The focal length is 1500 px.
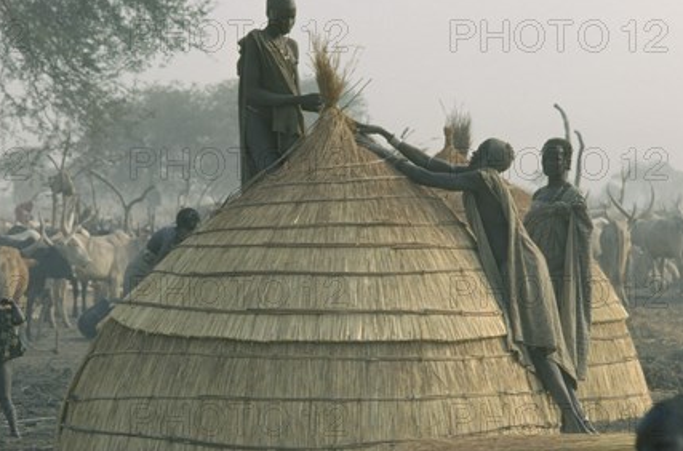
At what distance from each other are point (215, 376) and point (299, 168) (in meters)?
1.64

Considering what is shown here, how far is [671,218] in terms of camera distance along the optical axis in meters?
31.2

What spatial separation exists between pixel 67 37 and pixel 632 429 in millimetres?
18384

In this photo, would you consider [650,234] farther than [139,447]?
Yes

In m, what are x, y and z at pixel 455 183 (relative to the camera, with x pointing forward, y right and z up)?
(9.55, 0.72, 0.27)

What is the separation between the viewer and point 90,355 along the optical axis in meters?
9.80

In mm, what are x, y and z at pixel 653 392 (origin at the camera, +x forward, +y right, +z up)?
(13107, 2704, -1450)

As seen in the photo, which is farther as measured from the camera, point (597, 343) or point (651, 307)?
point (651, 307)

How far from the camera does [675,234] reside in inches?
1206

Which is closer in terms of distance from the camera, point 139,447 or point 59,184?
point 139,447

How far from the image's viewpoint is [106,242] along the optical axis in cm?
2752

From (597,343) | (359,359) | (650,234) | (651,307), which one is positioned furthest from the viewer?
(650,234)

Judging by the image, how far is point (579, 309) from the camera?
32.4ft

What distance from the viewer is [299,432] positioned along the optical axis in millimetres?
8608

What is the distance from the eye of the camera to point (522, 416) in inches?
356

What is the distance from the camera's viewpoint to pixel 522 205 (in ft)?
35.7

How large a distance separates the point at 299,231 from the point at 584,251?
2038 millimetres

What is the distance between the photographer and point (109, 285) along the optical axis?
28.0m

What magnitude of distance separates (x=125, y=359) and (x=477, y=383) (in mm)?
2213

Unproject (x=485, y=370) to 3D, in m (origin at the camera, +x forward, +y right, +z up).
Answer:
(8.96, 0.86, -0.86)

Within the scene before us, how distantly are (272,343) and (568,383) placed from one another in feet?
6.61

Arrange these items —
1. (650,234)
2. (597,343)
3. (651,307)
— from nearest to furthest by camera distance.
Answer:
(597,343) < (651,307) < (650,234)

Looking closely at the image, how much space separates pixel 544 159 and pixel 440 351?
181 cm
